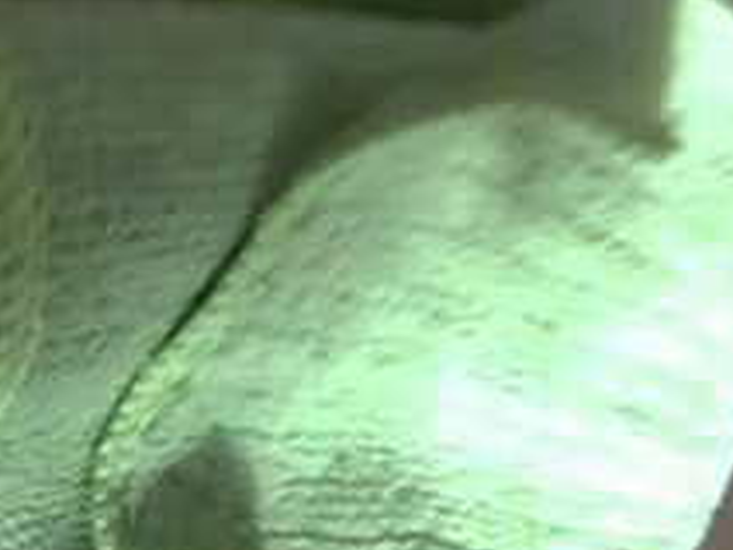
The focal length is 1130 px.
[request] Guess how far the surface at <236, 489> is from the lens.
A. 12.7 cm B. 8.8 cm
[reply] A
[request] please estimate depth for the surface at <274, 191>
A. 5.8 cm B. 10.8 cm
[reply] B
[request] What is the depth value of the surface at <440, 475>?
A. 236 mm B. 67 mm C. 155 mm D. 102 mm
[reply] C
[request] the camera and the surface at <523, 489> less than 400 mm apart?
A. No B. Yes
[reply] B
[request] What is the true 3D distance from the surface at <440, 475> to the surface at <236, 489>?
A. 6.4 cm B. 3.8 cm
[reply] B
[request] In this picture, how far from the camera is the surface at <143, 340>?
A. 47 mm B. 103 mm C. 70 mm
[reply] B
